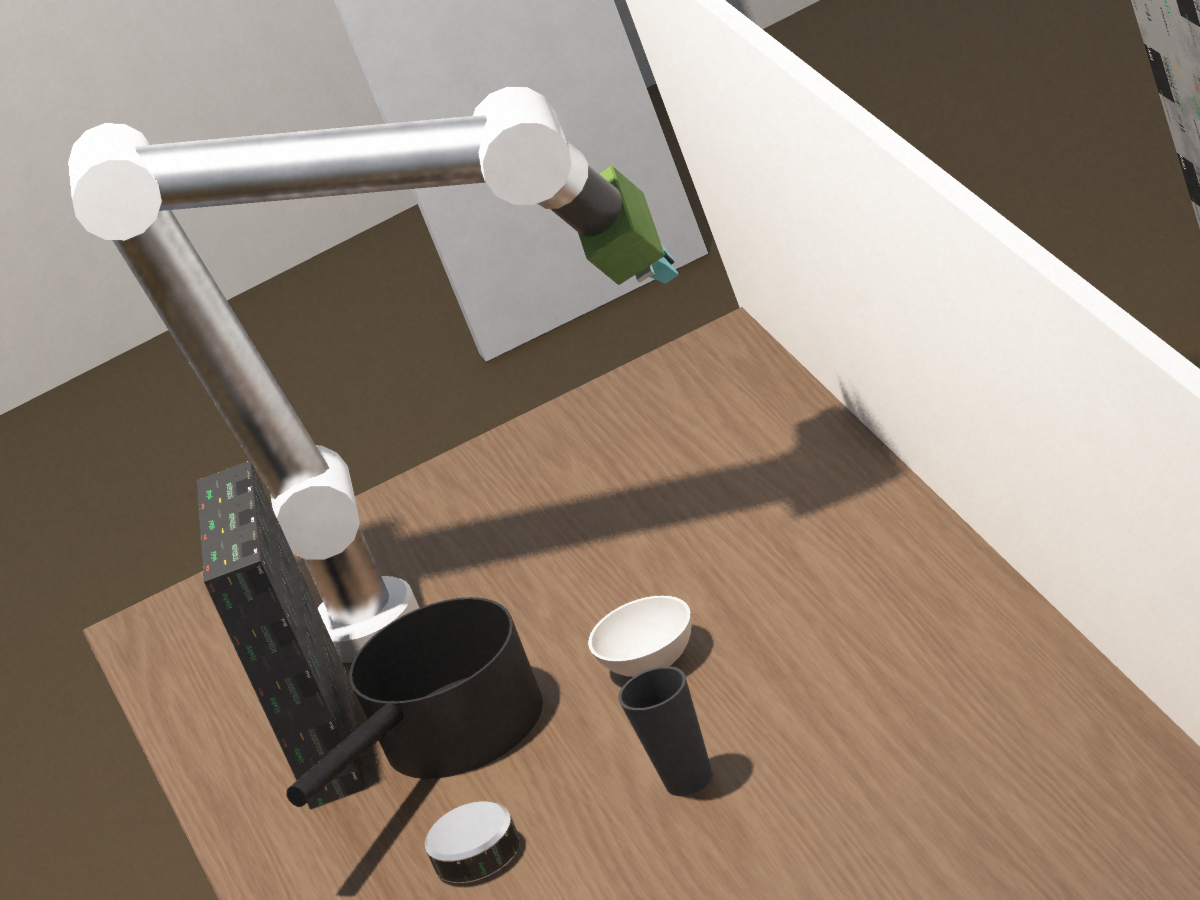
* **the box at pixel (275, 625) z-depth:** 3.72 m
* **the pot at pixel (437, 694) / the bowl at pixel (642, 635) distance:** 0.24 m
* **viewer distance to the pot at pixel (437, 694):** 3.74 m
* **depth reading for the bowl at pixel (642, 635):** 3.87 m
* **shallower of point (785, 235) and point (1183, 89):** point (785, 235)
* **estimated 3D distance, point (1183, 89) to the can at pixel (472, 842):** 2.08 m
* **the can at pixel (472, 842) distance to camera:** 3.61 m
